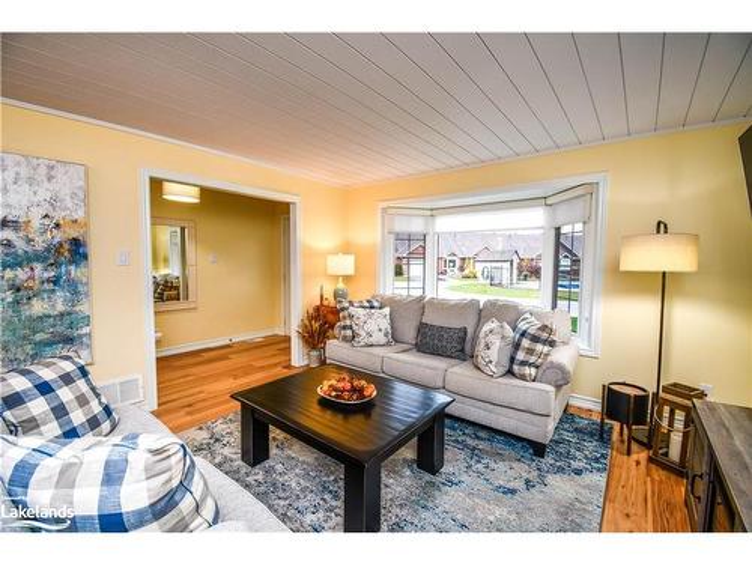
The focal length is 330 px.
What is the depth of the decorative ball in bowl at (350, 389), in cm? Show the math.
Endpoints: (317, 386), (376, 395)
Actual span ≈ 36.0 cm
Apparent span = sqrt((376 - 317)^2 + (395 - 386)^2) = 60 px
Distance from the camera = focal length * actual span / apparent span = 330 * 36.0 / 60 = 198.0 cm
